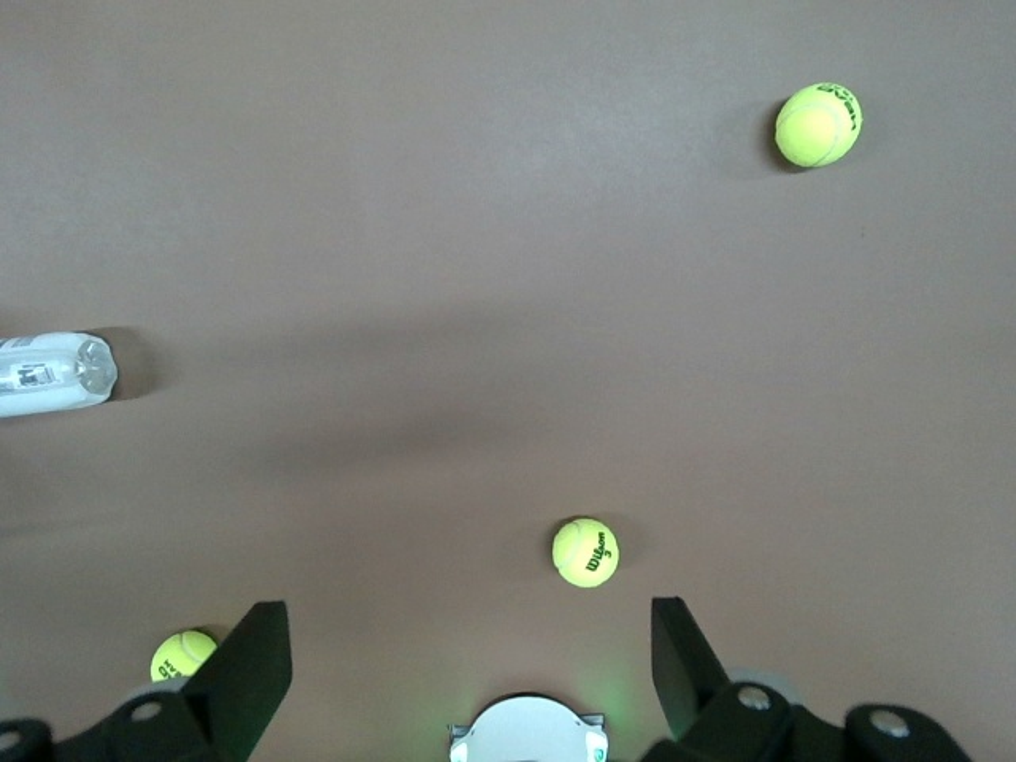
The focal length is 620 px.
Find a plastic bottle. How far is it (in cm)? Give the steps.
Location: (48, 373)
Edges: (51, 334), (61, 410)
Span in pixels = sqrt((61 - 51)^2 + (410 - 334)^2) = 77 px
True span ≈ 7.0 cm
Distance from the camera = focal length * true span / span in pixels = 620 * 7.0 / 77 = 56.4 cm
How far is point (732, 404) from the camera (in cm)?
62.1
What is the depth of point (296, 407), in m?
0.630
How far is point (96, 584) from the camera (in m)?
0.689
